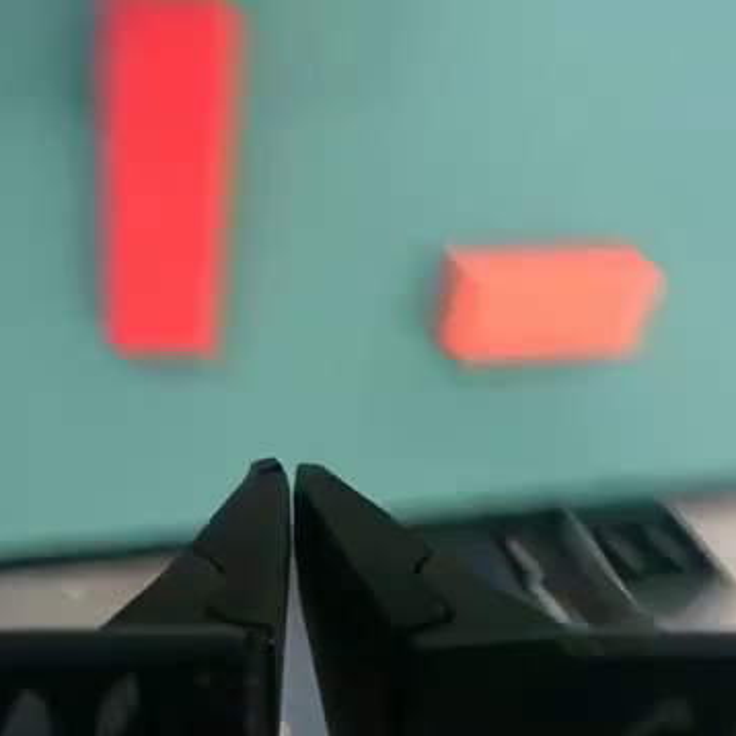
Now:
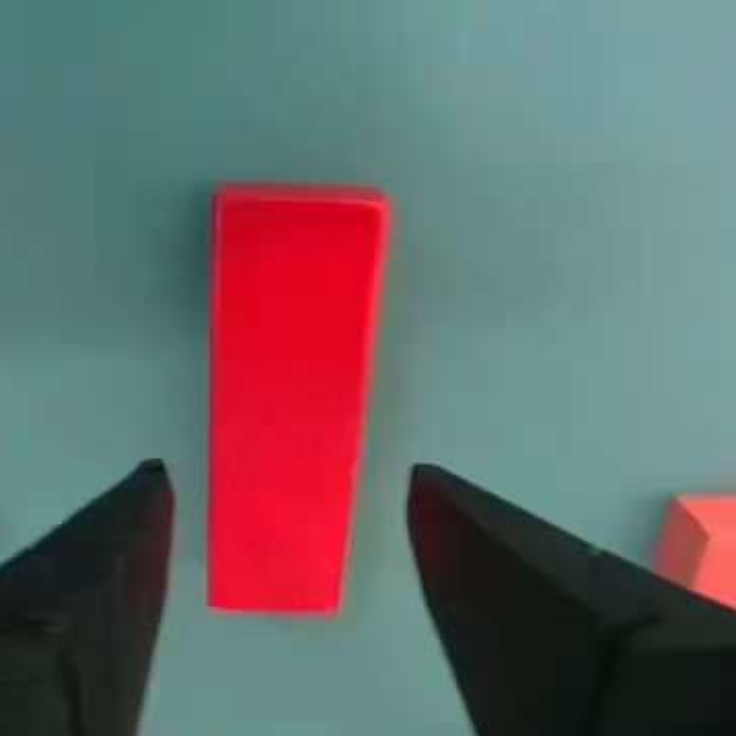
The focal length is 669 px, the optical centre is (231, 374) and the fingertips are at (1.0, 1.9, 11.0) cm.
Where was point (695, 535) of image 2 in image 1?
[465, 282]
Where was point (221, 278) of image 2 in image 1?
[112, 84]
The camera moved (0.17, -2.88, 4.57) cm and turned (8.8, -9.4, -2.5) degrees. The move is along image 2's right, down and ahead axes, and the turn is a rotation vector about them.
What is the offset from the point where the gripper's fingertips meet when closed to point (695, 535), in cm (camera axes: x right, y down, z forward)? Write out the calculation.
Match in image 1: (465, 282)
Lens distortion: small
Without the rotation = (465, 282) rotated by (-8.8, 9.4, 2.5) degrees = (596, 396)
Shift in y = 396 − 535 = -139 px
Pixels from centre = 396 − 374 = 22 px
Depth = (focal length × move down − pixels from centre × move ahead) ÷ shift = (669 × (-2.88) − 22 × 4.57) ÷ (-139) = (-1926.72 − 100.54) ÷ (-139) = -2027.26 ÷ (-139) = 14.6 cm
Right of the camera ≈ 10.3 cm
Down from the camera ≈ 3.6 cm
From the fingertips = (right, down, depth) − fingertips = (10.3, 3.6, 14.6) − (1.0, 1.9, 11.0) = (9.3, 1.7, 3.6) cm
If I closed now, would that point be between the fingertips? no
